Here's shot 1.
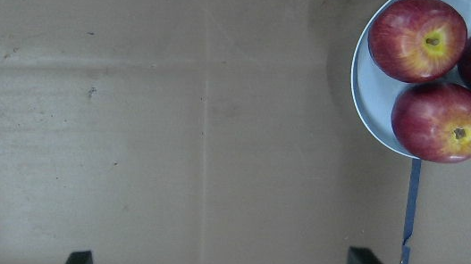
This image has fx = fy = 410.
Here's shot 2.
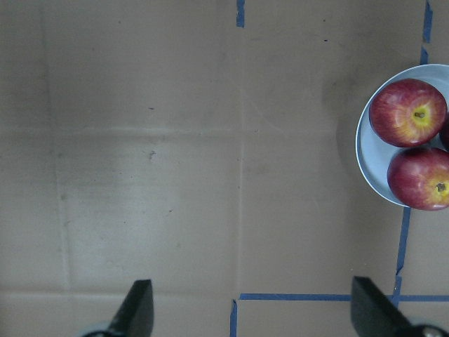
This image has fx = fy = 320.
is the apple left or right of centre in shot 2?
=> Right.
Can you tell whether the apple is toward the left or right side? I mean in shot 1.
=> Right.
